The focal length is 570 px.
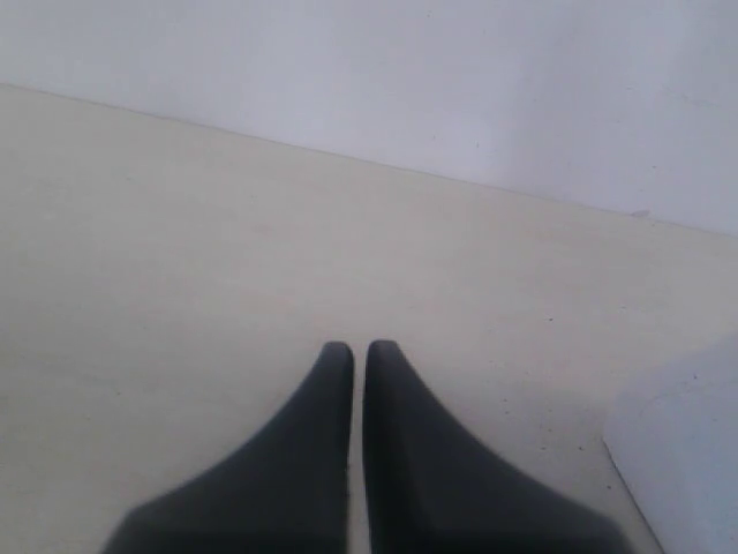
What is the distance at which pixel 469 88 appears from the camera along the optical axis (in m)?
0.61

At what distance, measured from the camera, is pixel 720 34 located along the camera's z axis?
57.1cm

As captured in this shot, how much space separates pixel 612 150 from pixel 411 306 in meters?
0.36

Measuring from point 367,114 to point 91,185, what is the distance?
29.2 centimetres

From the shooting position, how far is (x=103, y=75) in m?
0.63

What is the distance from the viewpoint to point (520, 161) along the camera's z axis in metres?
0.65

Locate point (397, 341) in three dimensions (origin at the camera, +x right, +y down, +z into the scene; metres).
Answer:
(0.020, 0.061, 0.380)

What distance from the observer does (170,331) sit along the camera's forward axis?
0.34 metres

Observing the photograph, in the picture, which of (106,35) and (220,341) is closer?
(220,341)

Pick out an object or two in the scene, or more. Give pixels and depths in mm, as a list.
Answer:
- table [174, 255]: 416 mm

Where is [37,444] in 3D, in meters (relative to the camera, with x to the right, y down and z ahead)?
(-0.151, 0.089, 0.263)

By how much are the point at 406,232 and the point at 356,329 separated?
0.16 meters

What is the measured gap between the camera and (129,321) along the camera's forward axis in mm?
346

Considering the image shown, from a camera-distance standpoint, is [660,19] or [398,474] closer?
[398,474]

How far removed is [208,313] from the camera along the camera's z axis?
36.7 centimetres

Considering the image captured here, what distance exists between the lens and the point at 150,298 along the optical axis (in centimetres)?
36.8

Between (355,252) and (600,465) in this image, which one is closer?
(600,465)

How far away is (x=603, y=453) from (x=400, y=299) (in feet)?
0.54
